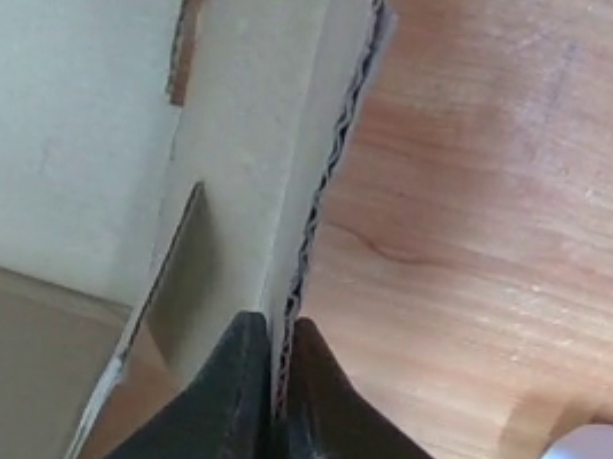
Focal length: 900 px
[request] What's the distance to point (556,304) from the camera position?
(A) 7.2 centimeters
(B) 23.3 centimeters
(C) 42.0 centimeters
(D) 12.9 centimeters
[reply] B
[request] Let me know the depth of point (455,375).
(A) 24.6 centimeters
(B) 48.1 centimeters
[reply] A
[request] What distance is point (21,125) from the camera at?
(A) 35.1 centimeters
(B) 55.0 centimeters
(C) 22.4 centimeters
(D) 86.2 centimeters
[reply] C
[request] Compute the depth of point (56,37) in camera coordinates.
(A) 40.1 centimeters
(B) 21.5 centimeters
[reply] B
[request] If you stretched a string from point (56,37) straight to point (122,97), how long would it be?
(A) 1.1 centimeters
(B) 2.2 centimeters
[reply] B
